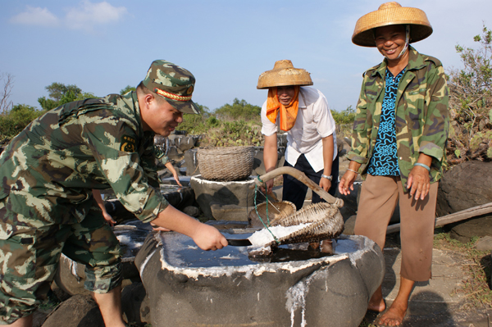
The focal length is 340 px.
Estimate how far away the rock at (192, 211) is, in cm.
549.6
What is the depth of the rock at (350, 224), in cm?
431.8
